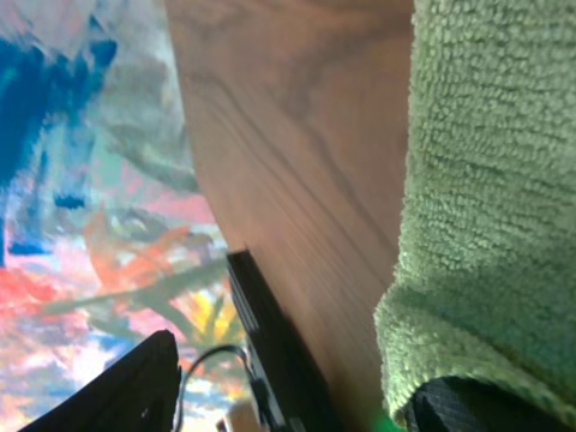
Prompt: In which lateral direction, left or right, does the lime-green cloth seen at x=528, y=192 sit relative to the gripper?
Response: Right.

